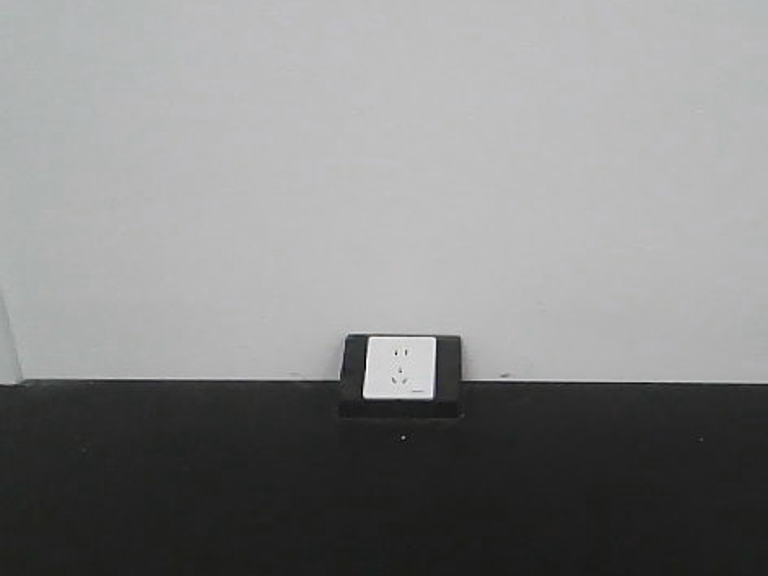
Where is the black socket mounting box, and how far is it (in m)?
(381, 376), 0.970 m
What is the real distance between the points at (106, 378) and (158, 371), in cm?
7.3
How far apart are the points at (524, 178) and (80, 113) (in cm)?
51.2
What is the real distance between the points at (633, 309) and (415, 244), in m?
0.284
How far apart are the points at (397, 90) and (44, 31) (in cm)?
38.8
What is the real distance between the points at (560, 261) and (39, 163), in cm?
62.3
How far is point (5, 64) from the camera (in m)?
0.882
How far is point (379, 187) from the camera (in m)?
0.943
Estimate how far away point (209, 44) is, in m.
0.880
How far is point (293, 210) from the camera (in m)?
0.952
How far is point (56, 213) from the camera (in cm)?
96.3
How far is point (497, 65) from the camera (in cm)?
88.7
